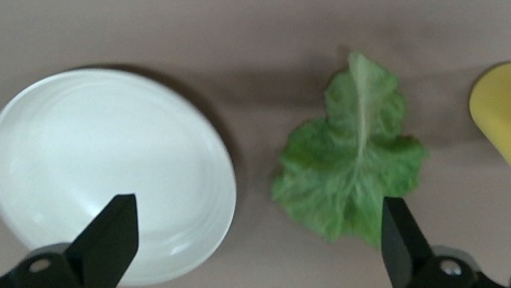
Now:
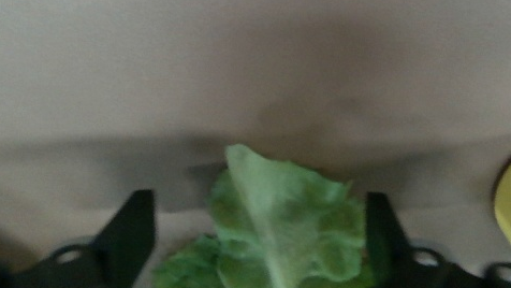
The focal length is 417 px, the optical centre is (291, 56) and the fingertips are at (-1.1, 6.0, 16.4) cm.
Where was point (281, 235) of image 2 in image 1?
[368, 100]
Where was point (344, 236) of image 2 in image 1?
[393, 112]
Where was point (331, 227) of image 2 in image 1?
[387, 104]
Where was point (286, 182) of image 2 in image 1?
[372, 71]
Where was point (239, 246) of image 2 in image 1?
[339, 118]
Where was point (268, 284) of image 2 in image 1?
[354, 136]
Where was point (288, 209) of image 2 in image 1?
[372, 87]
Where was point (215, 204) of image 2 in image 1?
[331, 93]
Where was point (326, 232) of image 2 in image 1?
[385, 106]
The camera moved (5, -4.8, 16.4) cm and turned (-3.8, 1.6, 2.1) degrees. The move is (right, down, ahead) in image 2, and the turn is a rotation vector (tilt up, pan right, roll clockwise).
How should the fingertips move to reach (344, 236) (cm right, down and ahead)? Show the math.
In image 1: (393, 112)
Lens distortion: small
Corrected for the turn = (393, 112) rotated by (3.8, -1.6, -2.1) degrees = (382, 80)
Parallax in y = 80 - 236 = -156 px
Pixels from centre = 80 - 56 = 24 px
Depth = (focal length · move down - pixels from centre · move ahead) / parallax = (417 · (-4.8) - 24 · 16.4) / (-156) = (-2001.6 - 393.6) / (-156) = -2395.2 / (-156) = 15.4 cm
Right of the camera = (x - centre x) · depth / focal length = (344 - 291) · 15.4 / 417 = 2.0 cm
Down from the camera = (y - centre y) · depth / focal length = (236 - 56) · 15.4 / 417 = 6.6 cm
From the fingertips = (right, down, depth) - fingertips = (2.0, 6.6, 15.4) - (-1.1, 6.0, 16.4) = (3.1, 0.6, -1.0) cm
Would the fingertips close on that exact spot? maybe
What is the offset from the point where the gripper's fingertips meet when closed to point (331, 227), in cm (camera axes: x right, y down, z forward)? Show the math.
In image 1: (387, 104)
Lens distortion: small
Corrected for the turn = (387, 104) rotated by (3.8, -1.6, -2.1) degrees = (376, 73)
Parallax in y = 73 - 227 = -154 px
Pixels from centre = 73 - 56 = 17 px
Depth = (focal length · move down - pixels from centre · move ahead) / parallax = (417 · (-4.8) - 17 · 16.4) / (-154) = (-2001.6 - 278.8) / (-154) = -2280.4 / (-154) = 14.8 cm
Right of the camera = (x - centre x) · depth / focal length = (331 - 291) · 14.8 / 417 = 1.4 cm
Down from the camera = (y - centre y) · depth / focal length = (227 - 56) · 14.8 / 417 = 6.1 cm
From the fingertips = (right, down, depth) - fingertips = (1.4, 6.1, 14.8) - (-1.1, 6.0, 16.4) = (2.5, 0.1, -1.6) cm
Would the fingertips close on that exact spot? maybe
